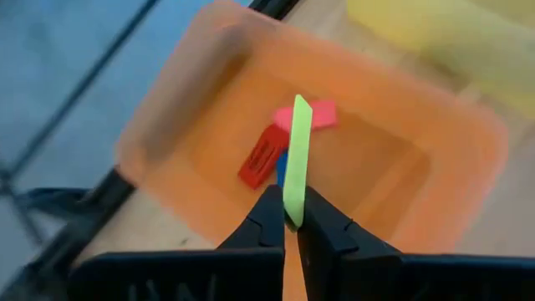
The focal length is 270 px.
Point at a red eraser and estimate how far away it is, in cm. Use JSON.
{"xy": [257, 168], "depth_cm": 21.3}
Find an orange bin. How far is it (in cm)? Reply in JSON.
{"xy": [405, 163], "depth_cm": 19.0}
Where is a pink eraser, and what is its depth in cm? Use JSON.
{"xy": [323, 107], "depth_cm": 20.7}
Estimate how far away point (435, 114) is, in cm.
19.0
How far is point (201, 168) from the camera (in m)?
0.24
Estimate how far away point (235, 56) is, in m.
0.22
